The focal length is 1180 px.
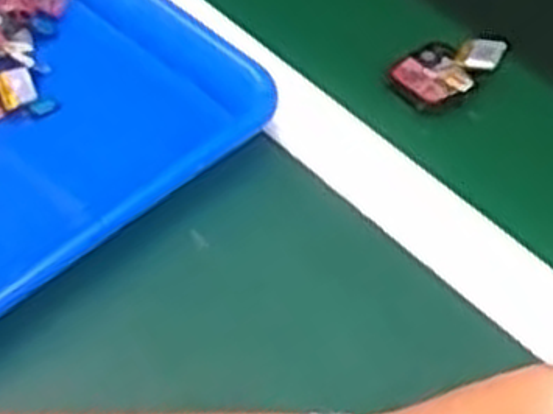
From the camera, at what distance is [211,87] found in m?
0.585

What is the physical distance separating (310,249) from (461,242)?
0.071 meters

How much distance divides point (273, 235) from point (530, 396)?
6.50 inches

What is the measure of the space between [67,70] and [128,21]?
0.050 meters

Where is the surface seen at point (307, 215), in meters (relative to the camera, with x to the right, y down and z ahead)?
(0.014, 0.004, 0.560)

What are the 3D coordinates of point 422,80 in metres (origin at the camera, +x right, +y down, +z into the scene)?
(0.074, -0.065, 0.607)

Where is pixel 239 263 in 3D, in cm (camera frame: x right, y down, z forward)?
(-1.7, 2.6, 54.2)

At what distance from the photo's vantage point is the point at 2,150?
1.882 feet

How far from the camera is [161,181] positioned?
52.9 centimetres

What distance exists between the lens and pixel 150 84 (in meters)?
0.611

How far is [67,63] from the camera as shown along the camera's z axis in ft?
2.013

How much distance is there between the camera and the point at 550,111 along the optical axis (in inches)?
24.03

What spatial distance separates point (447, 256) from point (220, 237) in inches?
4.13

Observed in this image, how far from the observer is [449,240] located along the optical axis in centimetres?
56.0

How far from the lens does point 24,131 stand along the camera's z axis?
58.2 centimetres

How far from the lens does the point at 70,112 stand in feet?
1.957
